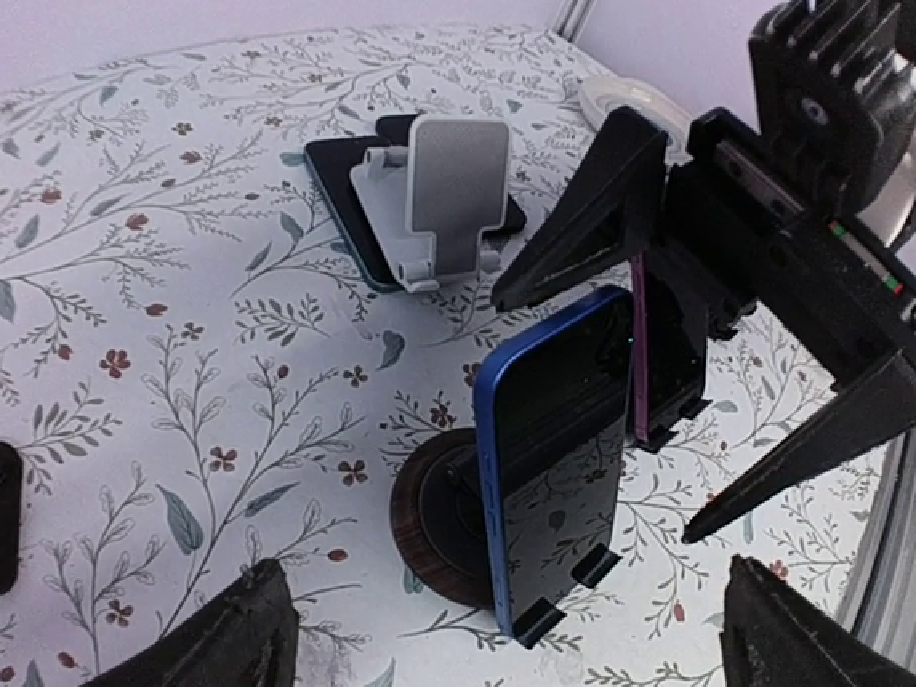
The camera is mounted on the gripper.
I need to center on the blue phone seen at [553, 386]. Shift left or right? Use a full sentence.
The lateral correction needed for the blue phone seen at [553, 386] is to the right.
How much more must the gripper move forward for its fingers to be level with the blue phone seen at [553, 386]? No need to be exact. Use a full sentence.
Only counting the approach direction, the blue phone seen at [553, 386] is forward of the fingertip plane by 7 centimeters.
